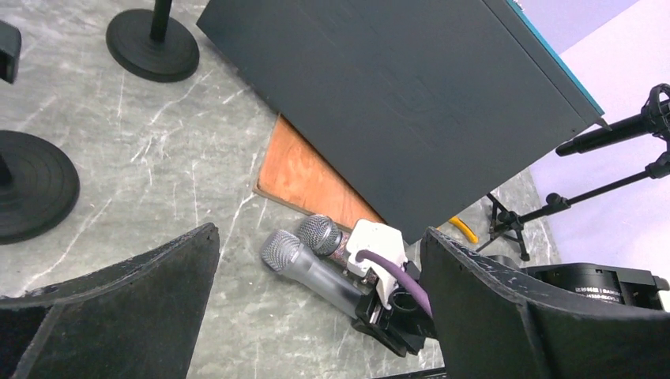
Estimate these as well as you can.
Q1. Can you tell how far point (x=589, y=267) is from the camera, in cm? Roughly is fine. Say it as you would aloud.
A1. Twenty-six centimetres.

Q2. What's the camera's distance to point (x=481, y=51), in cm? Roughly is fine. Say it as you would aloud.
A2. Thirty-nine centimetres.

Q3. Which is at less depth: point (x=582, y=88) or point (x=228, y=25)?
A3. Point (x=582, y=88).

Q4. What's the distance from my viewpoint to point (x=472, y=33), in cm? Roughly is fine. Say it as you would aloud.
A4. Thirty-eight centimetres.

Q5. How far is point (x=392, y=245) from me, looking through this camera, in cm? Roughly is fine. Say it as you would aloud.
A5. Thirty-three centimetres.

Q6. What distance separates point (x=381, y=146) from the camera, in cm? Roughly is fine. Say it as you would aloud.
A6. Forty-seven centimetres.

